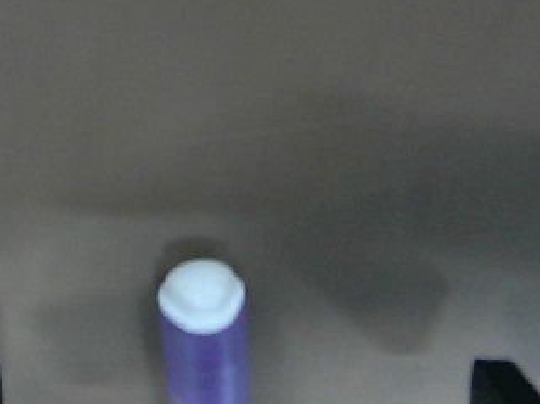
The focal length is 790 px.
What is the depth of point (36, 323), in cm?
14.8
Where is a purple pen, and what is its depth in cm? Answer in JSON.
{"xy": [202, 313], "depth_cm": 13.9}
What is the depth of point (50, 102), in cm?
12.7
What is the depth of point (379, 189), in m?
0.14
